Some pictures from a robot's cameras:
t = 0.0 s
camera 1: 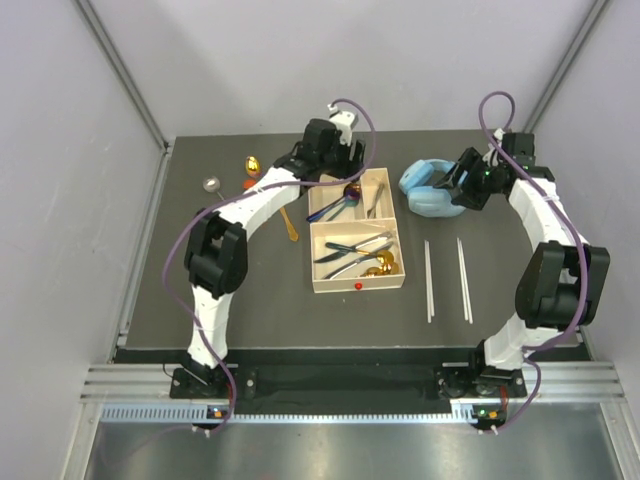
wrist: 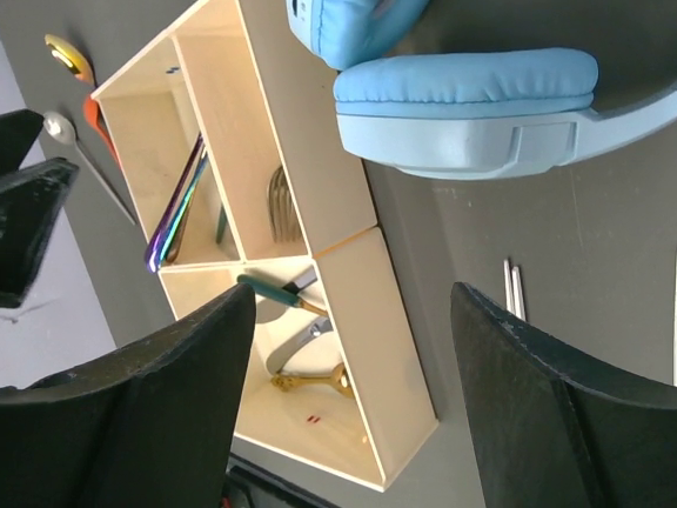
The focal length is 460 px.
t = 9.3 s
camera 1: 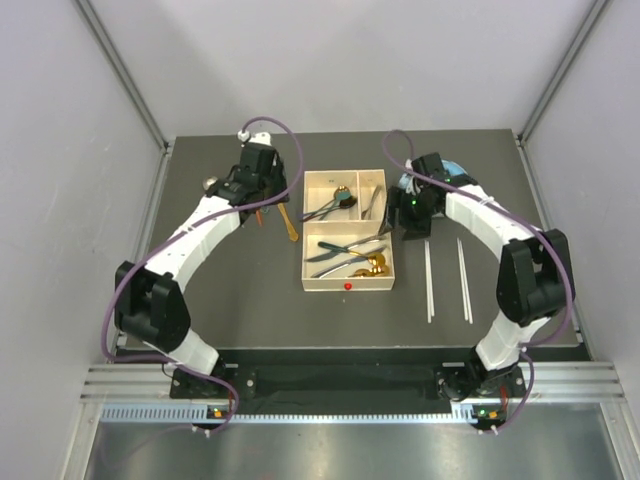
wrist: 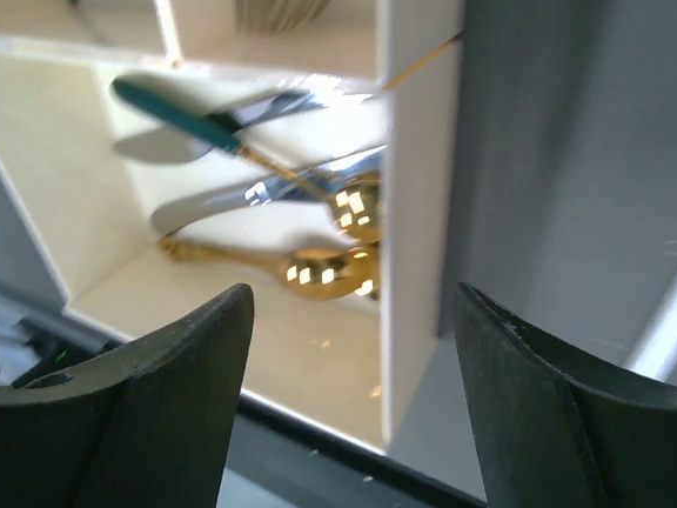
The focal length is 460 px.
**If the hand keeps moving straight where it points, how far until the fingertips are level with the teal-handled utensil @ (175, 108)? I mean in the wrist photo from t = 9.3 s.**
The gripper's remaining advance to be level with the teal-handled utensil @ (175, 108) is 12.2 centimeters.

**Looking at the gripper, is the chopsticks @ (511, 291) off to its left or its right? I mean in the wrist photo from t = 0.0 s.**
Relative to the end effector, the chopsticks @ (511, 291) falls on the right.

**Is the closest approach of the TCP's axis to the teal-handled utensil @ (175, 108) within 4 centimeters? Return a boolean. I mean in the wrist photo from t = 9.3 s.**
false

